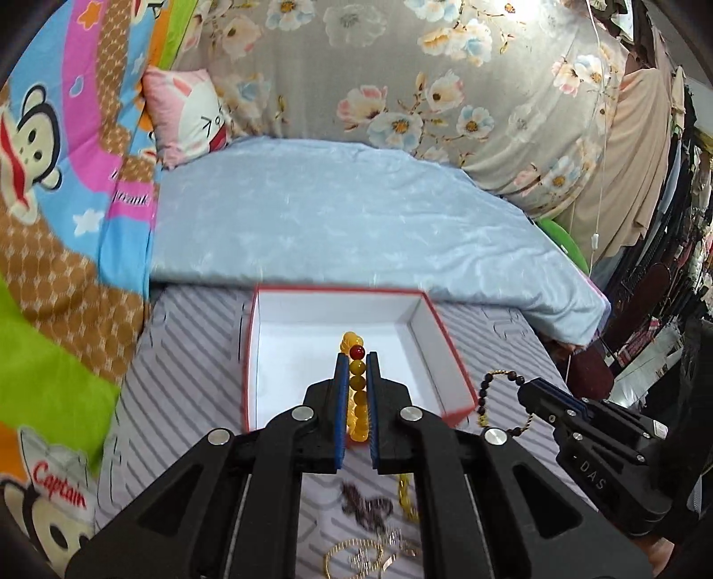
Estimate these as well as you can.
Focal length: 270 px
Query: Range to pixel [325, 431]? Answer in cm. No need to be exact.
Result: Around 7 cm.
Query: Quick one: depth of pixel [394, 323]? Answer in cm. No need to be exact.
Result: Around 41 cm.
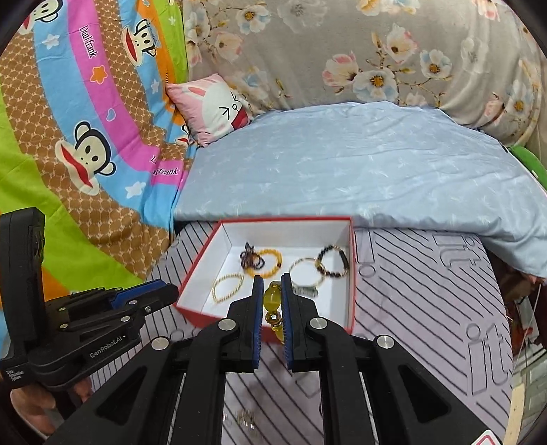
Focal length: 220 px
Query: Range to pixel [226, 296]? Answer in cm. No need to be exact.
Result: Around 33 cm.
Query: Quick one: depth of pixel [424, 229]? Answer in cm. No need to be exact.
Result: Around 33 cm.
